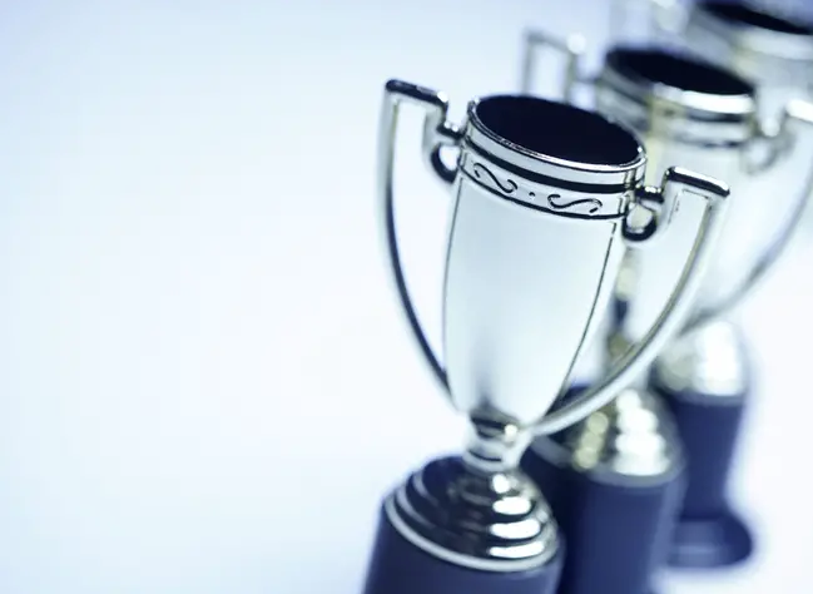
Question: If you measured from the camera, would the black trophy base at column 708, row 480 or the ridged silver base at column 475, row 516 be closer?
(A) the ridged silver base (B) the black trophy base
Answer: A

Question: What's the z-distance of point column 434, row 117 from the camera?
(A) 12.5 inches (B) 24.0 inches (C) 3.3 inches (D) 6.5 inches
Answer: A

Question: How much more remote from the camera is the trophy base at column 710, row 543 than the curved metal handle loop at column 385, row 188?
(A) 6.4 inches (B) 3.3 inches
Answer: B

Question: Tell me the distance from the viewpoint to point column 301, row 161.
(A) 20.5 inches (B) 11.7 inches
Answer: A

